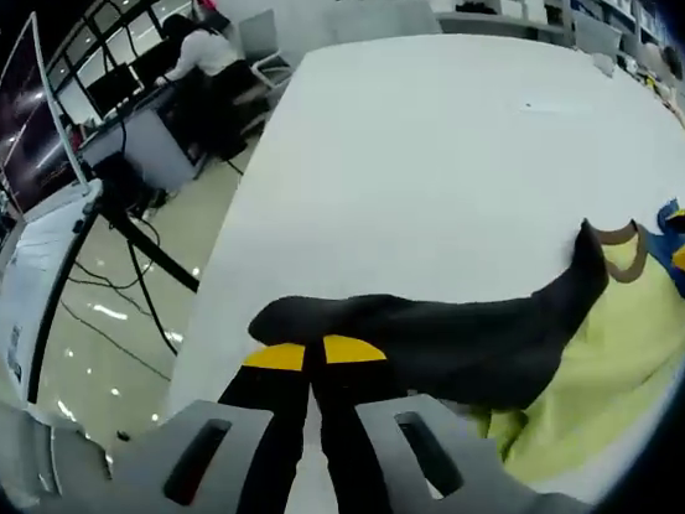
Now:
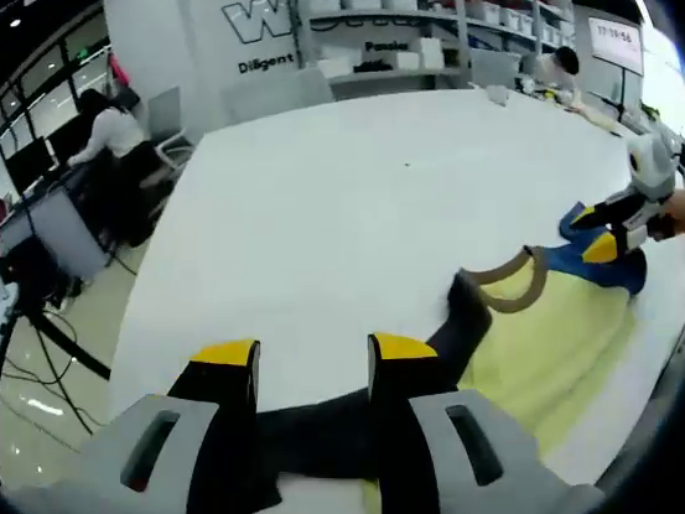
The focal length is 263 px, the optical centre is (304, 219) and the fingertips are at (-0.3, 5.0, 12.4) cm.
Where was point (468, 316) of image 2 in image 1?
[588, 271]
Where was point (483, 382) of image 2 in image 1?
[592, 342]
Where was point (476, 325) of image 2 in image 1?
[593, 282]
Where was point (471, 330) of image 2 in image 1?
[589, 286]
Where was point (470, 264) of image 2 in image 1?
[590, 219]
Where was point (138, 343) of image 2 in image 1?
[232, 256]
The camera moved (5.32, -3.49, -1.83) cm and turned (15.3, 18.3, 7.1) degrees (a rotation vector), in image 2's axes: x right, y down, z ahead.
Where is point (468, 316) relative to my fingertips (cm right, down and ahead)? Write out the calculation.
Same point in image 1: (588, 271)
Lens distortion: too large to triangulate
Depth by eye ≈ 18.6 cm
Right of the camera ≈ 14.4 cm
Down from the camera ≈ 8.5 cm
Offset = (right, down, depth) − fingertips = (14.4, 8.5, 18.6) − (-0.3, 5.0, 12.4) = (14.7, 3.5, 6.2) cm
Between the fingers? no
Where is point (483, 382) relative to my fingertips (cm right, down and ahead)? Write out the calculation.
Same point in image 1: (592, 342)
Lens distortion: too large to triangulate
Depth by eye ≈ 15.0 cm
Right of the camera ≈ 15.1 cm
Down from the camera ≈ 13.7 cm
Offset = (right, down, depth) − fingertips = (15.1, 13.7, 15.0) − (-0.3, 5.0, 12.4) = (15.4, 8.7, 2.6) cm
Between the fingers? no
